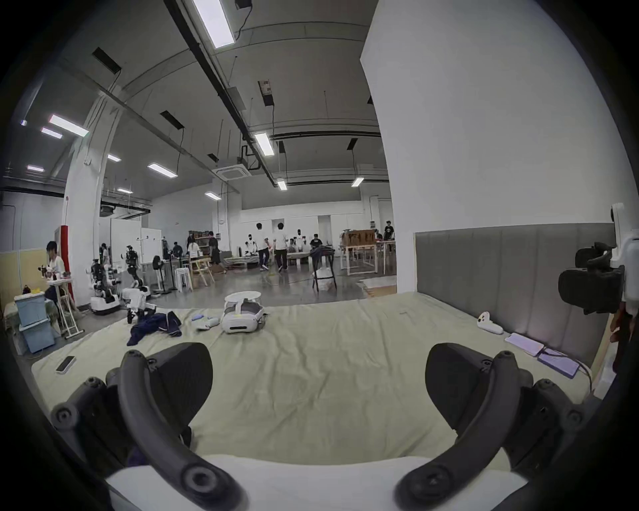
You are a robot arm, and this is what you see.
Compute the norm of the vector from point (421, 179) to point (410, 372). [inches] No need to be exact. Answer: 44
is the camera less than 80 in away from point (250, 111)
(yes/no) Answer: no
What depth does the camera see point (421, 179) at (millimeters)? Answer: 1054
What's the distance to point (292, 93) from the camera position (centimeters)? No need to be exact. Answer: 411
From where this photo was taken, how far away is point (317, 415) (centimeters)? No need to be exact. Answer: 31
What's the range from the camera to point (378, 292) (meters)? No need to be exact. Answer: 2.74
